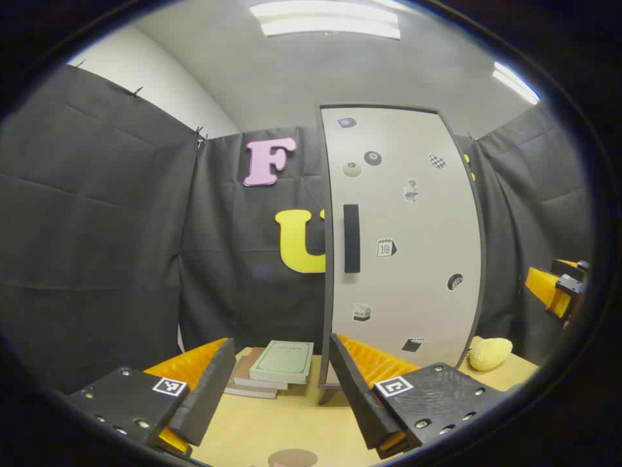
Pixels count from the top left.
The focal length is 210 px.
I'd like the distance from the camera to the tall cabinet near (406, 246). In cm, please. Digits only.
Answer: 39.3
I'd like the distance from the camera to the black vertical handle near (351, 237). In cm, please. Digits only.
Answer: 40.8
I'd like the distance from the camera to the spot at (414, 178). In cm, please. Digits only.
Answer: 41.3
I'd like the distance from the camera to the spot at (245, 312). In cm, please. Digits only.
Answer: 82.9
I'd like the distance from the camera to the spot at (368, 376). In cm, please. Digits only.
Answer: 8.3
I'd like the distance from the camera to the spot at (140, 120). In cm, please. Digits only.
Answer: 72.0
